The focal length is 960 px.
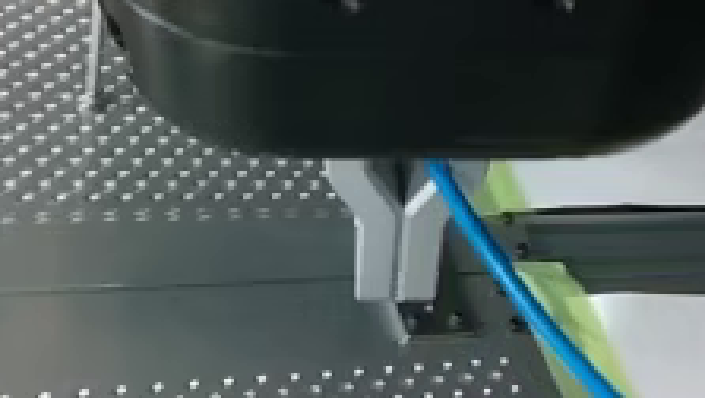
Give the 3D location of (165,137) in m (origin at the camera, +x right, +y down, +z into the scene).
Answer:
(-0.127, -0.042, 0.651)

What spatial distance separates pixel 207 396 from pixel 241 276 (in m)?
0.089

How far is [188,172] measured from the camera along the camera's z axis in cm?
63.7

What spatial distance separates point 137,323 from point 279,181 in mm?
155

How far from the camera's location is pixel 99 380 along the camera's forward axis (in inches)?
20.37

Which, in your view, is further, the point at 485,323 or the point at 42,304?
the point at 485,323

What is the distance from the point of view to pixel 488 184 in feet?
2.332

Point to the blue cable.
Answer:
[564,352]

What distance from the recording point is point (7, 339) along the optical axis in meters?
0.518

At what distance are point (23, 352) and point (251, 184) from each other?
0.193 m

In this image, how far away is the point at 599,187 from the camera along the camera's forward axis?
751 mm

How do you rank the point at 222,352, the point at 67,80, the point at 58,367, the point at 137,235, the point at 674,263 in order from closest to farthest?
the point at 58,367, the point at 222,352, the point at 137,235, the point at 67,80, the point at 674,263

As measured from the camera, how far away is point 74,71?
2.193 ft

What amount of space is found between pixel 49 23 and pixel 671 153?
505mm

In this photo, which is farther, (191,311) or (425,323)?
(425,323)

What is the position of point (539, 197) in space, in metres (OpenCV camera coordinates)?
(0.139, -0.001, 0.722)

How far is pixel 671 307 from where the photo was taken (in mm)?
685

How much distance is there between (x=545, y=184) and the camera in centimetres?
73.3
